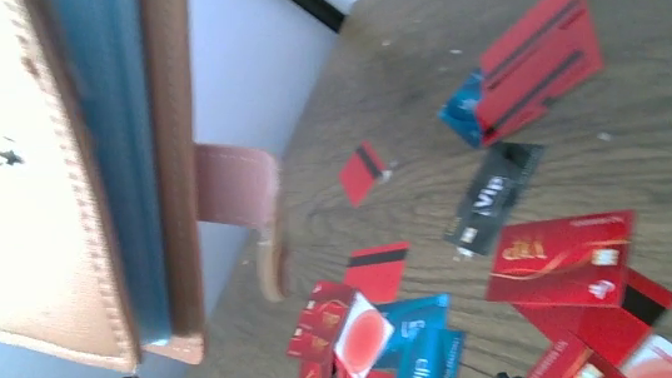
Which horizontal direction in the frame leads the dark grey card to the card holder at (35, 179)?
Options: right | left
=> left
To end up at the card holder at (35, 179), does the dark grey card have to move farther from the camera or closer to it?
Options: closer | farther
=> closer
